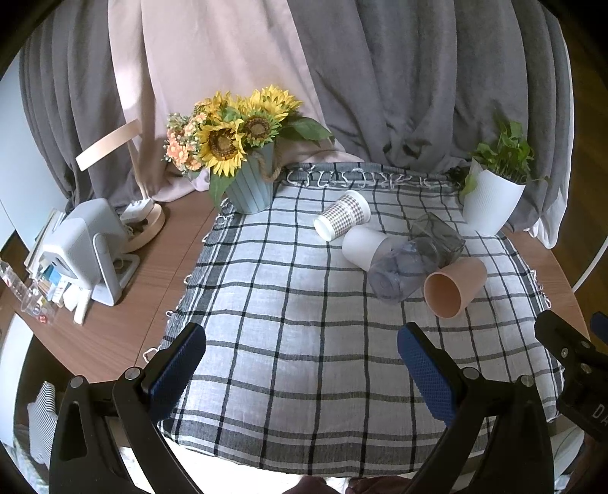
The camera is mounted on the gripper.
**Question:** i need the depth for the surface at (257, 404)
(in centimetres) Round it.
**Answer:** 25 cm

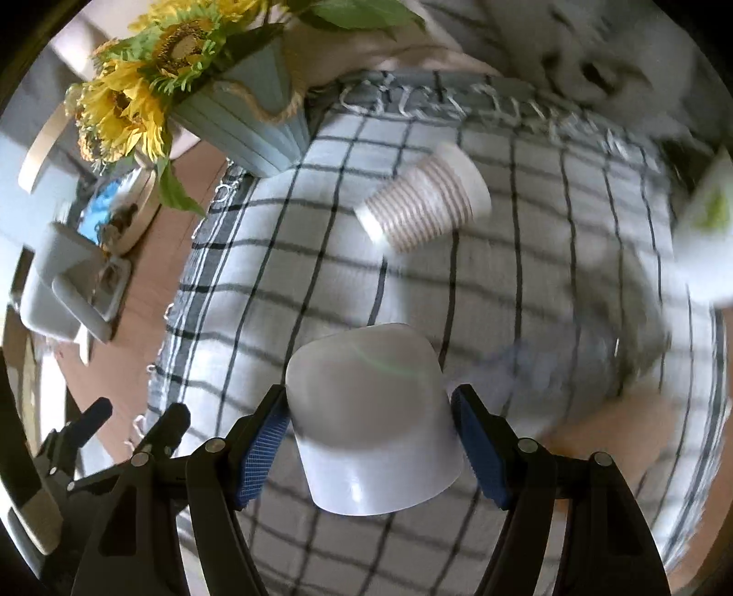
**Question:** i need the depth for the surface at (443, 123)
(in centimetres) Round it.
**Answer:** 28 cm

